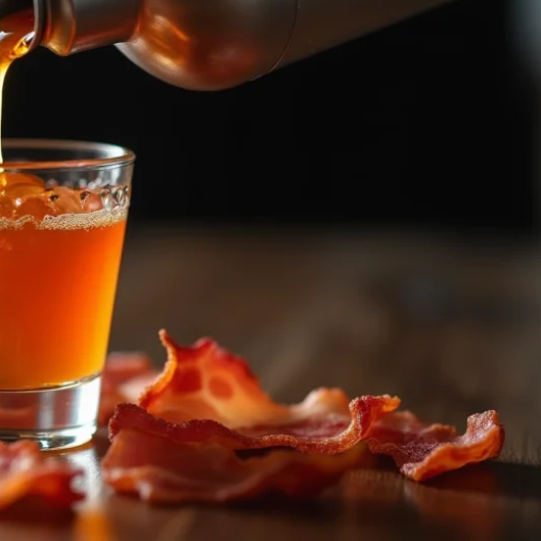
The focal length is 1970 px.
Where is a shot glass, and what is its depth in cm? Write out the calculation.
Position in the image: (14, 281)
Opposite edges: (10, 139), (19, 439)
Span in the image = sqrt((19 - 10)^2 + (439 - 139)^2) = 300 px
True span ≈ 6.1 cm
Depth = focal length * true span / span in the image = 1970 * 6.1 / 300 = 40.1 cm
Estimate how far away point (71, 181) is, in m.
0.402
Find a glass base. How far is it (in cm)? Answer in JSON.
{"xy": [19, 412], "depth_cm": 40.3}
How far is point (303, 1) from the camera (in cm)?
38.9
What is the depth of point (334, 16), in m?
0.399
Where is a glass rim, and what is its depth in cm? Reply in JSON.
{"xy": [14, 143], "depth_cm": 43.7}
